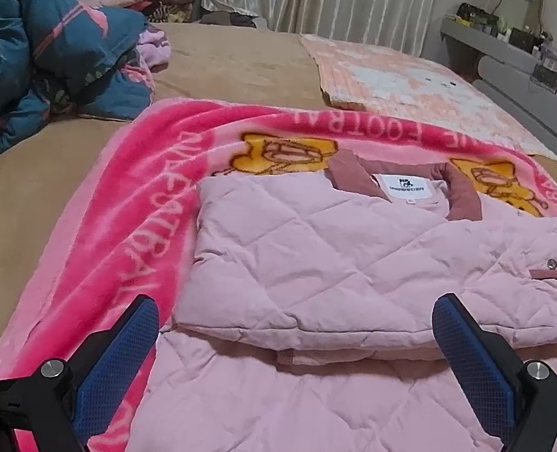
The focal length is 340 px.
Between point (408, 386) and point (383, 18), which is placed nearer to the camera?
point (408, 386)

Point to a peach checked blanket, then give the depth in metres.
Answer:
(404,89), 0.940 metres

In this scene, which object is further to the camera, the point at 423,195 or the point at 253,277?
the point at 423,195

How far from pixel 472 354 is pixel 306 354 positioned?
171 millimetres

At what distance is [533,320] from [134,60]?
88.3cm

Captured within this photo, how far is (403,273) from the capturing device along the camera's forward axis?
267 mm

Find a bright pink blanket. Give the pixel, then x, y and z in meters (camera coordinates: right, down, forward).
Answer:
(141, 165), at (-0.199, -0.086, 0.457)

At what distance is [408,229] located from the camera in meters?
0.309

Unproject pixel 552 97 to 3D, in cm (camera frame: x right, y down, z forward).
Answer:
(149.0, -67.8, 128.2)

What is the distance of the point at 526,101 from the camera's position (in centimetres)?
147.5

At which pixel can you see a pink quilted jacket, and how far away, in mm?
[349, 274], 264 mm

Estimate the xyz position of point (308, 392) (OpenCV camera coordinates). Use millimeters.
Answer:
(21, 125, 230)

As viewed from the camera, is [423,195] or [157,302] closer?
[157,302]

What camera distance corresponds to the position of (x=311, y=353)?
9.34 inches

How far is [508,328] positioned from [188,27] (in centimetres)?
156.6

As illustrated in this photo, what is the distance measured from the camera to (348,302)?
242mm

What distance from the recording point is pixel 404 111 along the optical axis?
768 millimetres

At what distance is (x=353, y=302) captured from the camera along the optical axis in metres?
0.243

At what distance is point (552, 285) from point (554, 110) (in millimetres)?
1690

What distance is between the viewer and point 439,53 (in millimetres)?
2420
